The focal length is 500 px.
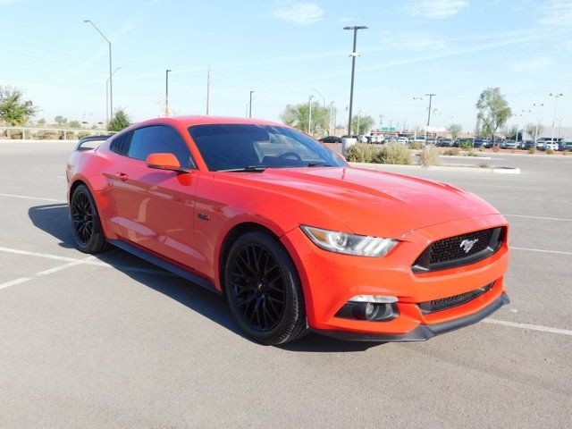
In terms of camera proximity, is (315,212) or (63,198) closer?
(315,212)

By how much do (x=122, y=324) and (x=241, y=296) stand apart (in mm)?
922

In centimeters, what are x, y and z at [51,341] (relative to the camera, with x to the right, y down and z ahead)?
(-158, 86, 336)

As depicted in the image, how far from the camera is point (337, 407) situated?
2.63 metres

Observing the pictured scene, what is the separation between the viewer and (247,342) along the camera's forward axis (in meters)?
3.41

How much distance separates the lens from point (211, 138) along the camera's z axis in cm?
426

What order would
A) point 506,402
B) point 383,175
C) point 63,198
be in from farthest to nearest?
point 63,198 → point 383,175 → point 506,402

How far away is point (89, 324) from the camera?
3.65 metres

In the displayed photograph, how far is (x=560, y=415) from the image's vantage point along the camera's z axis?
2.59m

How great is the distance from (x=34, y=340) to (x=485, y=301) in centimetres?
305

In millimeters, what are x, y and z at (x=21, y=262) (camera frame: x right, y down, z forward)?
(-2751, 496, 5191)

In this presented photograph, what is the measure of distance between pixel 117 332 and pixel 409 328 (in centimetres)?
202

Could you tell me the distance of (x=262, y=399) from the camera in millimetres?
2699

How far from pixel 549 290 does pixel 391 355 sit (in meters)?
2.28

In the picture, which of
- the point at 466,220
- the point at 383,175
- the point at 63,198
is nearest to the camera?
the point at 466,220

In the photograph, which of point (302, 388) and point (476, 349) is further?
point (476, 349)

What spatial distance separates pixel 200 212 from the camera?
147 inches

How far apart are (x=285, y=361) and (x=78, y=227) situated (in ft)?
11.7

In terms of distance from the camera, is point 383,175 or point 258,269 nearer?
point 258,269

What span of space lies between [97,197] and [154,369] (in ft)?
9.04

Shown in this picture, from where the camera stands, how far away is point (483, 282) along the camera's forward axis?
3.21 m

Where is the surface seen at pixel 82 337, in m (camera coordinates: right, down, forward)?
(-1.40, 0.85, 3.44)

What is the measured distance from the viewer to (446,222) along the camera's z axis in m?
3.07
